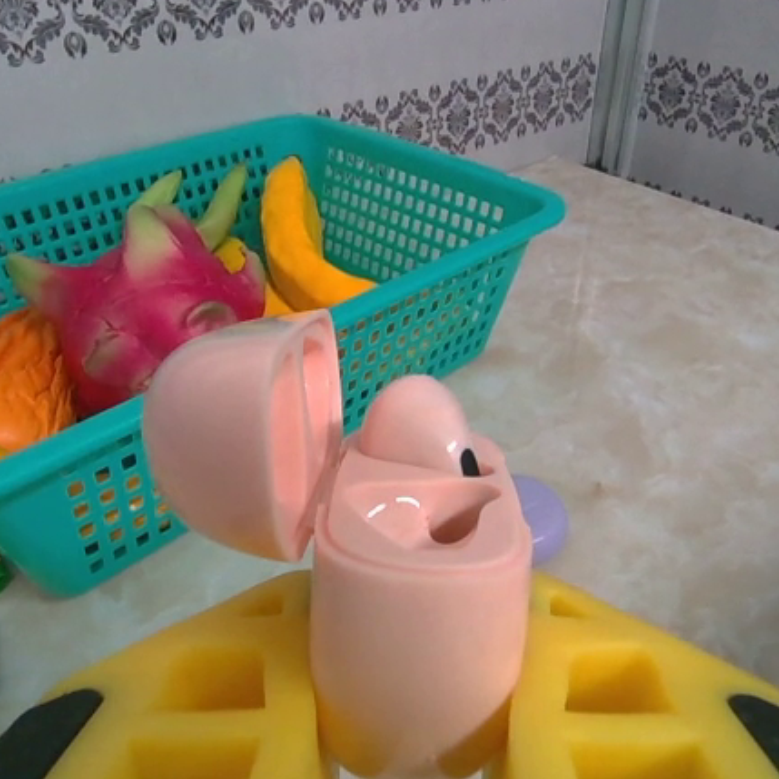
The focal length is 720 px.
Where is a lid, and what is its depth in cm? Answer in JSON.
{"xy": [244, 404], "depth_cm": 6.7}
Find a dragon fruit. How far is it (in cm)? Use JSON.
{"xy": [122, 309], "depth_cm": 33.5}
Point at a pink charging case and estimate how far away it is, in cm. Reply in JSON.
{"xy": [405, 503], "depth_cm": 7.5}
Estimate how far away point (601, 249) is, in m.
0.592
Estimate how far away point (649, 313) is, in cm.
50.9
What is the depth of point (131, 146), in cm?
48.3
